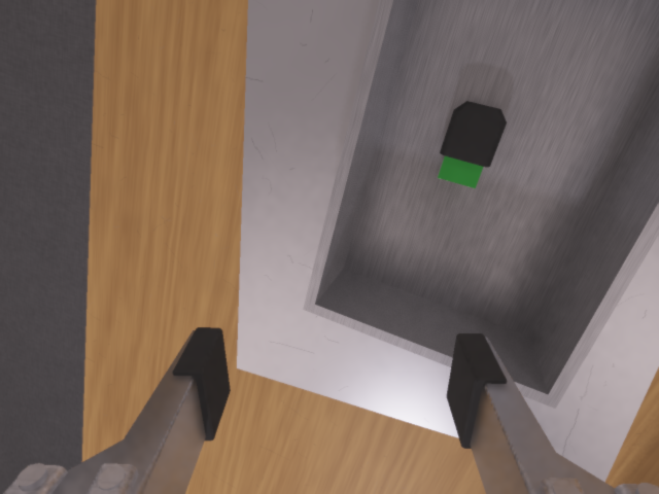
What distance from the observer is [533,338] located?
0.853 feet

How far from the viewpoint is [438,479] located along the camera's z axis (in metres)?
0.327

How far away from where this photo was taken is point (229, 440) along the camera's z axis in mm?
390

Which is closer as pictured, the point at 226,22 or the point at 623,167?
the point at 623,167

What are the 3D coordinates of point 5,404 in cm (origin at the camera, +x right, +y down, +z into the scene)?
(-175.9, 85.8, 219.6)

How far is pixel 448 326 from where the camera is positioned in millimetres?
251

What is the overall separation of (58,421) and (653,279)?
259.5cm

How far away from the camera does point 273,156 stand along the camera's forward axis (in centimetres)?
28.6

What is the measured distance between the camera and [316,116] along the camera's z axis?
0.880ft

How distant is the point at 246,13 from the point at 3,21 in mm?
1741

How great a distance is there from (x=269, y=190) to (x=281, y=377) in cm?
16.0

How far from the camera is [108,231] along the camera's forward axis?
1.170 ft

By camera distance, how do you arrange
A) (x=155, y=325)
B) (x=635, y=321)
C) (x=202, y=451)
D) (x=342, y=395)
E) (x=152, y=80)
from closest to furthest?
(x=635, y=321)
(x=152, y=80)
(x=342, y=395)
(x=155, y=325)
(x=202, y=451)

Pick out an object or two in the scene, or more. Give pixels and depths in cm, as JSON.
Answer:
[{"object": "plug", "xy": [471, 142], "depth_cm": 22.6}, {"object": "bin", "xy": [524, 210], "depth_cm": 24.3}]

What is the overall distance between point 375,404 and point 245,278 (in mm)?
145

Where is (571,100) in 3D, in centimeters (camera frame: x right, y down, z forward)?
(13.1, -8.0, 21.9)

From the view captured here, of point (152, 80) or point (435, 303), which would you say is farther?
point (152, 80)

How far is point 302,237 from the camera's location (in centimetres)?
29.9
